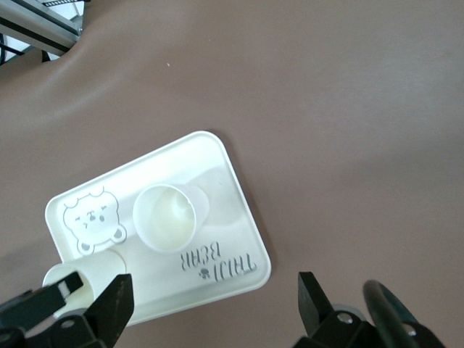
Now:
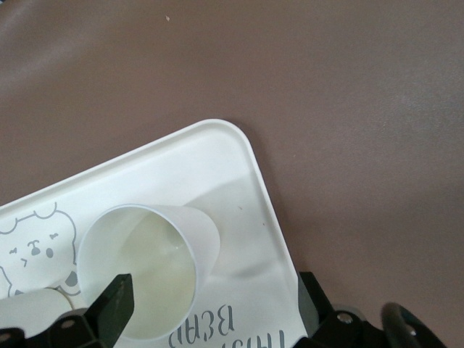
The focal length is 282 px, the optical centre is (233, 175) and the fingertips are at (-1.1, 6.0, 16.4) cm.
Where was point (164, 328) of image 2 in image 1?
[177, 246]
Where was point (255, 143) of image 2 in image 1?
[227, 144]
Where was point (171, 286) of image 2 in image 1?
[181, 229]
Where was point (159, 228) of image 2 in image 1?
[172, 198]
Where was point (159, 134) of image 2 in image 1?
[166, 140]
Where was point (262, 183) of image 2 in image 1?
[232, 169]
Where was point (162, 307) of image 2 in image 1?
[177, 238]
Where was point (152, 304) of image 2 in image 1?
[170, 237]
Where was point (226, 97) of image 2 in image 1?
[207, 116]
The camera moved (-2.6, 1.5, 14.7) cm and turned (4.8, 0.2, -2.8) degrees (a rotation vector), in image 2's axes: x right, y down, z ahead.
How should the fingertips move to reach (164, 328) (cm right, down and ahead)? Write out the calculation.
Same point in image 1: (177, 246)
Lens distortion: small
With the camera's turn undone = (177, 246) rotated by (-4.8, -0.2, 2.8) degrees = (170, 269)
Disparity in y = 269 − 328 = -59 px
Pixels from centre = 269 − 175 = 94 px
Depth = (focal length × move down − pixels from centre × move ahead) ÷ disparity = (282 × 1.5 − 94 × 14.7) ÷ (-59) = (423 − 1381.8) ÷ (-59) = -958.8 ÷ (-59) = 16.3 cm
Right of the camera ≈ -4.1 cm
Down from the camera ≈ 9.0 cm
Offset = (right, down, depth) − fingertips = (-4.1, 9.0, 16.3) − (-1.1, 6.0, 16.4) = (-3.0, 3.0, -0.1) cm
Would the fingertips close on that exact spot? no
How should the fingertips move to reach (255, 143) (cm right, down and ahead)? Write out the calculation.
Same point in image 1: (227, 144)
Lens distortion: small
With the camera's turn undone = (227, 144) rotated by (-4.8, -0.2, 2.8) degrees = (227, 167)
Disparity in x = 227 − 255 = -28 px
Pixels from centre = 227 − 233 = -6 px
Depth = (focal length × move right − pixels from centre × move ahead) ÷ disparity = (282 × (-2.6) − (-6) × 14.7) ÷ (-28) = (-733.2 − (-88.2)) ÷ (-28) = -645 ÷ (-28) = 23.0 cm
Right of the camera = (x − centre x) × depth ÷ focal length = (255 − 233) × 23.0 ÷ 282 = 1.8 cm
Down from the camera = (y − centre y) × depth ÷ focal length = (143 − 175) × 23.0 ÷ 282 = -2.6 cm
Offset = (right, down, depth) − fingertips = (1.8, -2.6, 23.0) − (-1.1, 6.0, 16.4) = (2.9, -8.6, 6.6) cm
Would the fingertips close on that exact spot? no
